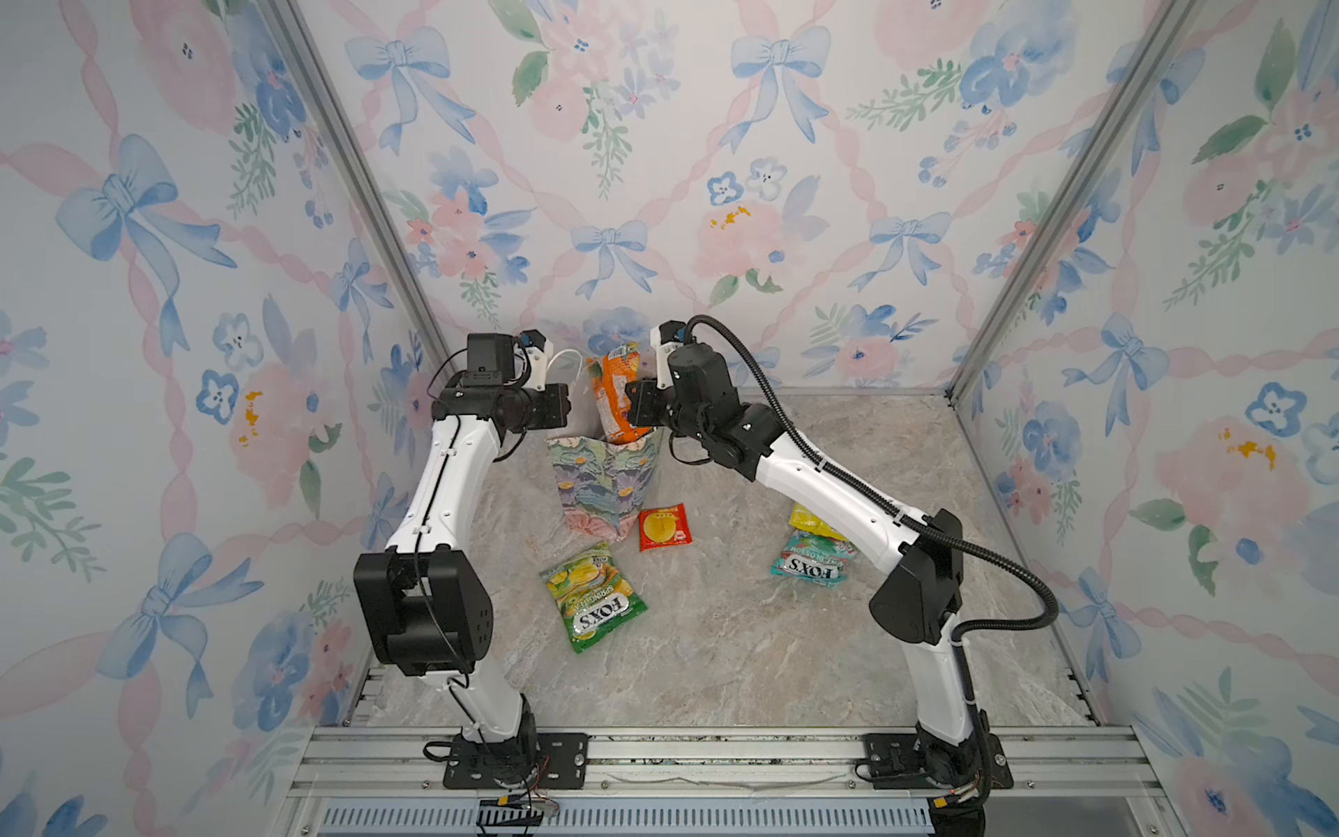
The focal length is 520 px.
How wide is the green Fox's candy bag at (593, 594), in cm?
11.8
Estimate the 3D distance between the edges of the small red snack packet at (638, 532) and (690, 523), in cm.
9.9
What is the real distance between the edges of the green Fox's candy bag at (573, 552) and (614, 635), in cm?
16.3
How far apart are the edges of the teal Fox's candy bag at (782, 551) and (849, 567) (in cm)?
11.7
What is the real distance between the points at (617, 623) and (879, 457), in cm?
64.8
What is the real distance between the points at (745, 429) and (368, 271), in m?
0.763
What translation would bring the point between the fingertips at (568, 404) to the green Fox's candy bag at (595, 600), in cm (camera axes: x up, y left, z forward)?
-33.0, -4.4, 1.0
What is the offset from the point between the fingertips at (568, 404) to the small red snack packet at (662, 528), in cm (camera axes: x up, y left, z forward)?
-22.5, -15.3, 11.6
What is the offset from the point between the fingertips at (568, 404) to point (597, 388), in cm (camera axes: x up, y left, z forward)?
2.6, -5.1, -2.0
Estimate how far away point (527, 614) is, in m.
0.896
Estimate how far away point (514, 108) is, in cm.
81.5
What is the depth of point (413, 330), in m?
1.081
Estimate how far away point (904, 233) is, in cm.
97.7
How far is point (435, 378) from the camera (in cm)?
67.6
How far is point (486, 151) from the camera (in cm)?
86.2
